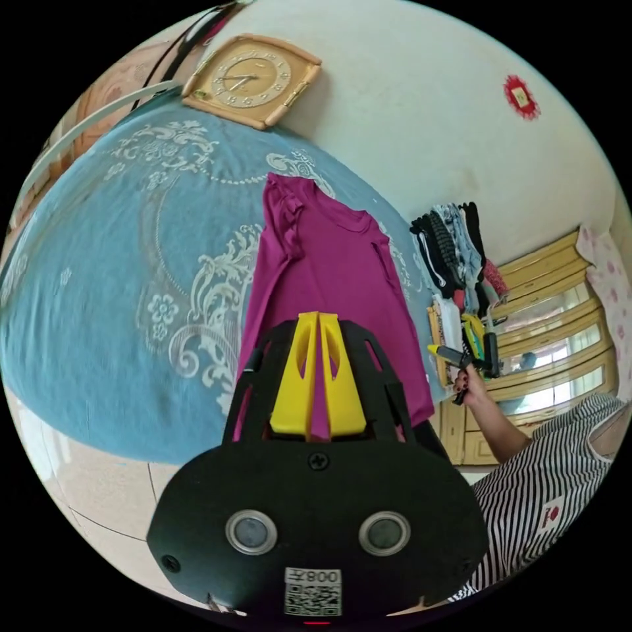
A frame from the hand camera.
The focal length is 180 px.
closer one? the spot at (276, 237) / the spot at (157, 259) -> Should be the spot at (157, 259).
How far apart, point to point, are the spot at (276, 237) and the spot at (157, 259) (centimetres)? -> About 22cm, straight-line.
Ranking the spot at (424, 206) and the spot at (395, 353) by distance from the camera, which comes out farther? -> The spot at (424, 206) sits farther back.
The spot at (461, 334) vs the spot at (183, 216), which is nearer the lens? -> The spot at (183, 216), by the look of it.
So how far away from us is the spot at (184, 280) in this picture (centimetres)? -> 23cm or so.
